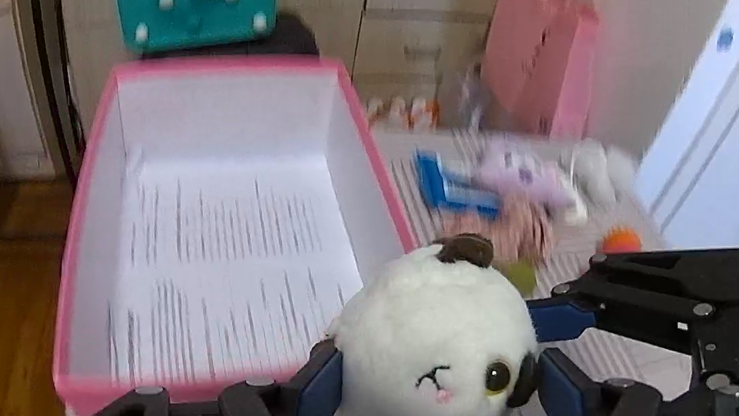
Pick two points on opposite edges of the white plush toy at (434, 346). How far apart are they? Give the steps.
True size ≈ 5.5 cm
Edge pixels: (343, 363), (533, 328)
Size in the image = √((533 - 343)² + (363 - 328)²) = 193 px
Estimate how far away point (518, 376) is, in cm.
13.7
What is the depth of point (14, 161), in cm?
107.6
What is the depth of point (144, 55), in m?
0.821
